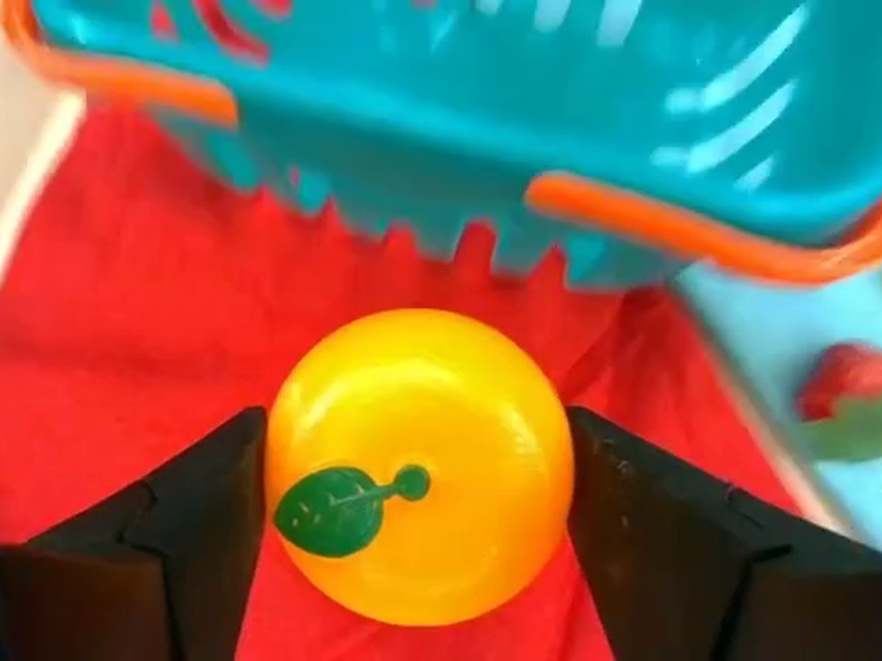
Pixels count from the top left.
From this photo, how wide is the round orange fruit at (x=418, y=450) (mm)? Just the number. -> 46
